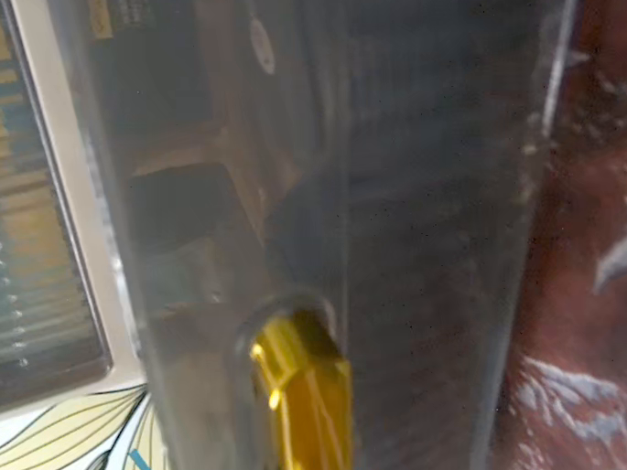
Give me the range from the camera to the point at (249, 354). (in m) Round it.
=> Close to 0.09 m.
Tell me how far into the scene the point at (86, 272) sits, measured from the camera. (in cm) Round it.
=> 21 cm, roughly.
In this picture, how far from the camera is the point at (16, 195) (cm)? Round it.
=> 19 cm or so.
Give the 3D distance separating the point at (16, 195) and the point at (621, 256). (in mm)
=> 163 mm
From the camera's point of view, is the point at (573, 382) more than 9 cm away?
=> Yes
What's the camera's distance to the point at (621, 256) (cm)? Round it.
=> It's about 10 cm away.
